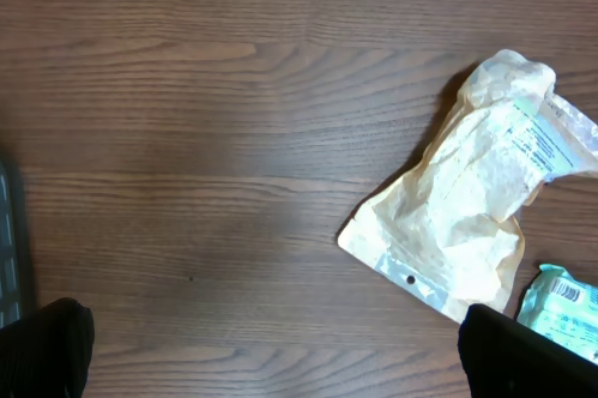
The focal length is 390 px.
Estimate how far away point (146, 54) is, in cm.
35.7
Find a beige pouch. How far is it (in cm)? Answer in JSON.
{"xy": [434, 231], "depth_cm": 33.1}
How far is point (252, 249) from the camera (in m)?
0.36
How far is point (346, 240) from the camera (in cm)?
35.6
